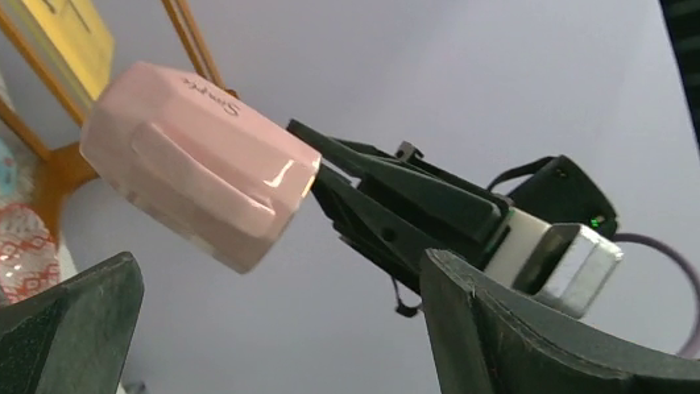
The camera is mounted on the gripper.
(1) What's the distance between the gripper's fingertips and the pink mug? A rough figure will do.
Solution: 11 centimeters
